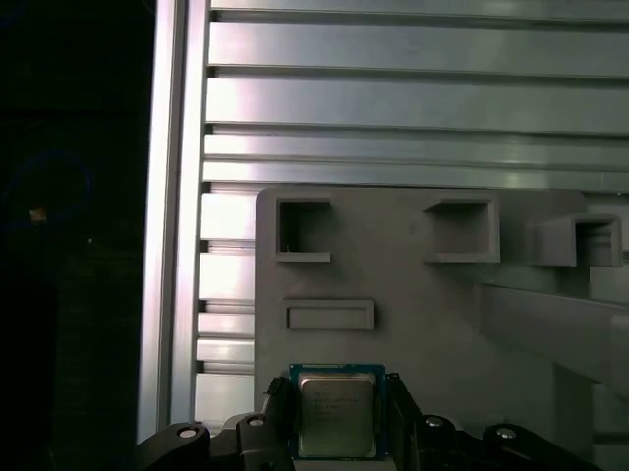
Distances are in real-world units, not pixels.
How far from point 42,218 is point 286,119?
45.35 inches

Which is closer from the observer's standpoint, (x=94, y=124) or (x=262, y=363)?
(x=262, y=363)

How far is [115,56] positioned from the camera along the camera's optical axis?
113.9 centimetres

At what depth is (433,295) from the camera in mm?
249

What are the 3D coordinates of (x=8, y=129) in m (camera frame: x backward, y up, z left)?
(-1.128, 0.327, 0.900)

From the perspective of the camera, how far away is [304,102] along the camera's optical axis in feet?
0.86

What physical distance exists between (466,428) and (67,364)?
1189 mm

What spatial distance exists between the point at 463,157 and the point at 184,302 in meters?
0.21

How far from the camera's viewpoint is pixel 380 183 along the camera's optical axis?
0.26m

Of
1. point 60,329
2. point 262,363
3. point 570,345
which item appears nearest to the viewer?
point 570,345

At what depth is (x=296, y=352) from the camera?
0.25m

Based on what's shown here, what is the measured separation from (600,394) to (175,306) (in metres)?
0.29

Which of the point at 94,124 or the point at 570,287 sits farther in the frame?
the point at 94,124

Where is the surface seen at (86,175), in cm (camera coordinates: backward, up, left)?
(-112.6, 19.0, 66.6)

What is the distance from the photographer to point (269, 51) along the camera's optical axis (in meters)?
0.27

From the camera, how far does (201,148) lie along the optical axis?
0.26 metres

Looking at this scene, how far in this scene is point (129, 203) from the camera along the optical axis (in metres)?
1.12

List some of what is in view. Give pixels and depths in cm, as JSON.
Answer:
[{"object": "cpu", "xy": [336, 423], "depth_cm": 14.0}, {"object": "grey holder", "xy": [442, 325], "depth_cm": 24.9}]
